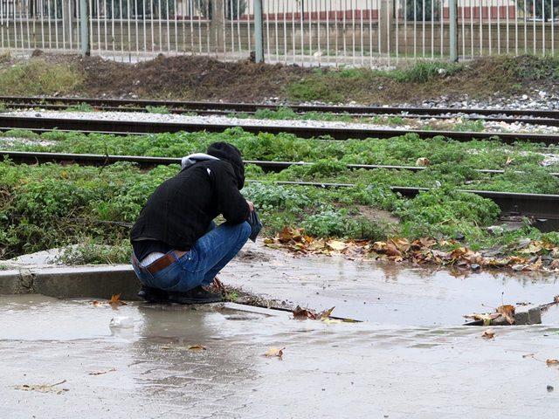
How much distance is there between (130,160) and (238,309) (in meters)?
15.0

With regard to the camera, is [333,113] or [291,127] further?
[333,113]

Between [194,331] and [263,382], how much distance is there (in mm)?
2675

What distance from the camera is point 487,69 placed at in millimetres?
48250

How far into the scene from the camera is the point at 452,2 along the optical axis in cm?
5353

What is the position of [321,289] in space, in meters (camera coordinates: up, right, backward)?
(-0.63, 0.34, -16.52)

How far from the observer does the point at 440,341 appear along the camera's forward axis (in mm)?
12719

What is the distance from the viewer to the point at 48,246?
781 inches

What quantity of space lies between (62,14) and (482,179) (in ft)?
127

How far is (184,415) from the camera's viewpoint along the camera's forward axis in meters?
9.52

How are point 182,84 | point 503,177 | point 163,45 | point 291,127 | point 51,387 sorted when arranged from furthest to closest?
point 163,45 → point 182,84 → point 291,127 → point 503,177 → point 51,387

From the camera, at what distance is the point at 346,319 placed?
1448cm

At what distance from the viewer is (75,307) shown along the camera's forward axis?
14.7 m

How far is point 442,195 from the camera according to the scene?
933 inches

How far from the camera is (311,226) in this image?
21.0 meters

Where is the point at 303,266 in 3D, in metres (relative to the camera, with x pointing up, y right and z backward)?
(-0.51, 0.21, -18.42)

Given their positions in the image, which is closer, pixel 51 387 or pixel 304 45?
pixel 51 387

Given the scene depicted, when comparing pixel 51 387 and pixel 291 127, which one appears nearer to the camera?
pixel 51 387

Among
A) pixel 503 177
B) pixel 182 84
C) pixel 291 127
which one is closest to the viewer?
pixel 503 177

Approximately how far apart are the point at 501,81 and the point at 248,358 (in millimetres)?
35316

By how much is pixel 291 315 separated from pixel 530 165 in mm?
12942

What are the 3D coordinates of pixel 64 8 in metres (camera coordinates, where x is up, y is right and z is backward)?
(6.16, -6.59, -63.78)

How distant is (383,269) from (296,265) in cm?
79
